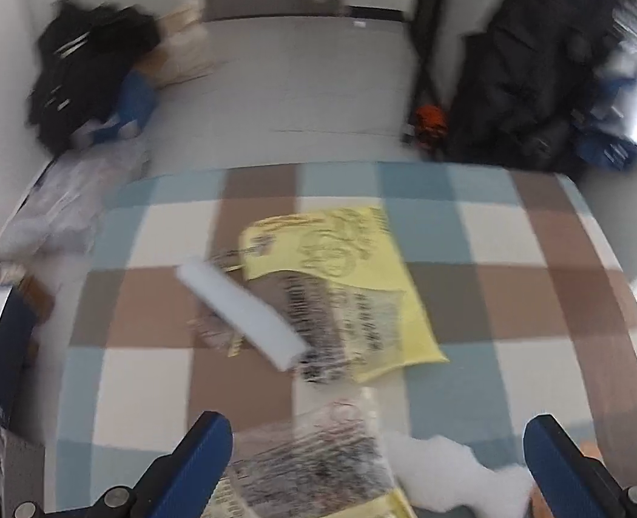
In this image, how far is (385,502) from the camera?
138 millimetres

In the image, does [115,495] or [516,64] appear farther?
[516,64]

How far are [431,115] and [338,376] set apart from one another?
1019 millimetres

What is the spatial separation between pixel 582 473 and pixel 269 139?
3.705 ft

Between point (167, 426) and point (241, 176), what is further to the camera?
point (241, 176)

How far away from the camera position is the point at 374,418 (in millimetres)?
167

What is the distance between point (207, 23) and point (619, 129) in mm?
2408

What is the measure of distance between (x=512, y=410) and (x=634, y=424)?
4.15 inches

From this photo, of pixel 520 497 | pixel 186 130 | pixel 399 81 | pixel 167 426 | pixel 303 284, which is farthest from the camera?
pixel 399 81

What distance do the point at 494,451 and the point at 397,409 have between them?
6.4 centimetres

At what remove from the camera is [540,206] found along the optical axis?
29.6 cm

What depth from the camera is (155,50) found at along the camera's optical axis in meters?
1.039

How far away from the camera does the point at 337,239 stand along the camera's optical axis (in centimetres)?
24.7

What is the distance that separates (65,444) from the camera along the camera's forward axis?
176mm

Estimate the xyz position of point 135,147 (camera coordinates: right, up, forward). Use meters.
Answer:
(-0.532, 0.335, 0.958)

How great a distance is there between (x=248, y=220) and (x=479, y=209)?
186 millimetres

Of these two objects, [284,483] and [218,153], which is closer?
[284,483]

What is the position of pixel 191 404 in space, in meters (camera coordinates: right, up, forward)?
(-0.076, -0.080, 0.197)

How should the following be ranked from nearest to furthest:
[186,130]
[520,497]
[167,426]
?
[520,497]
[167,426]
[186,130]

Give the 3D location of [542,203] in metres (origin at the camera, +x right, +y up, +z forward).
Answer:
(0.201, 0.058, 0.298)

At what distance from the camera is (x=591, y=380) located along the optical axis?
0.644ft

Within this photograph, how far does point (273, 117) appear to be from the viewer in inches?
45.94

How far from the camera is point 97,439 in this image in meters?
0.180
